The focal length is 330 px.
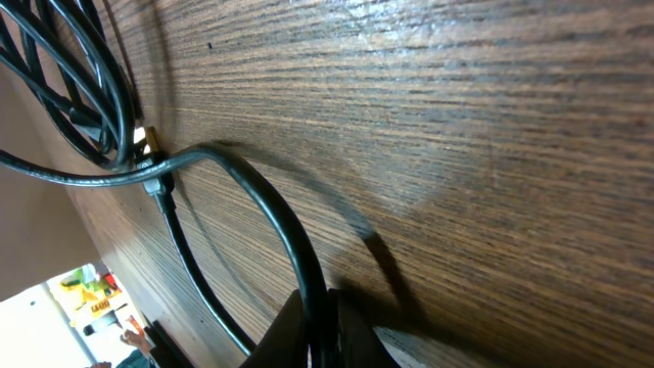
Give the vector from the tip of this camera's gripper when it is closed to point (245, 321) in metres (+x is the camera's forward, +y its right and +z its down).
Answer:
(0.077, -0.040, 0.037)

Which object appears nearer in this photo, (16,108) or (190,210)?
(190,210)

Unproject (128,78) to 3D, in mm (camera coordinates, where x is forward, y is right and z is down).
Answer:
(146, -87, -46)

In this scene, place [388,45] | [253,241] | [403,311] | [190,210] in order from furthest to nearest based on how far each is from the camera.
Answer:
[190,210] > [253,241] > [403,311] > [388,45]

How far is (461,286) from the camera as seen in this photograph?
6.4cm

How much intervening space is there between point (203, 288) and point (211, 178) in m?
0.065

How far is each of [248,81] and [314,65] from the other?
25 mm

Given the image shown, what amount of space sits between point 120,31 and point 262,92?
0.090 metres

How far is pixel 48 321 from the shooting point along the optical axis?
1998 millimetres

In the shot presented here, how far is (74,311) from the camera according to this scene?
1954 millimetres

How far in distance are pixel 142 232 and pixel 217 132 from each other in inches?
8.30

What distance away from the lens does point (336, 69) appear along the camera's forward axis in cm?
6.3

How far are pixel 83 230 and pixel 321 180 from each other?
33.60 inches

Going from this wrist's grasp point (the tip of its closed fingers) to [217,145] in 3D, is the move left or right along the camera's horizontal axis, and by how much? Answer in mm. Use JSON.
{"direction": "left", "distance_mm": 33}

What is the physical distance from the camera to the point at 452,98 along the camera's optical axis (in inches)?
1.98

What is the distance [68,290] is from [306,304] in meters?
2.495

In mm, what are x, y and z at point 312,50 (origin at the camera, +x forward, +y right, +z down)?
(66, -2, -26)

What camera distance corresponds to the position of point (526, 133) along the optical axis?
4.5cm

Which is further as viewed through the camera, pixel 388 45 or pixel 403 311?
pixel 403 311

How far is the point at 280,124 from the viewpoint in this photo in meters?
0.083

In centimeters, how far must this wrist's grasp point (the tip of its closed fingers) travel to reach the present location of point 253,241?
4.0

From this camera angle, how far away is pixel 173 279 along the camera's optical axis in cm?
26.1

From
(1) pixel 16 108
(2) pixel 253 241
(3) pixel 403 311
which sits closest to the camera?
(3) pixel 403 311

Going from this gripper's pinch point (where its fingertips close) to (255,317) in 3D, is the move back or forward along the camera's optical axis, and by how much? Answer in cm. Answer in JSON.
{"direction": "forward", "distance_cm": 6.2}

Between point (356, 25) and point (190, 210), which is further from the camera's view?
point (190, 210)

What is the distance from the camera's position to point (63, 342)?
2.043 metres

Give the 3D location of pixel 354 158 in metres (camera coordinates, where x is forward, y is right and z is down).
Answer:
(0.070, 0.006, -0.005)
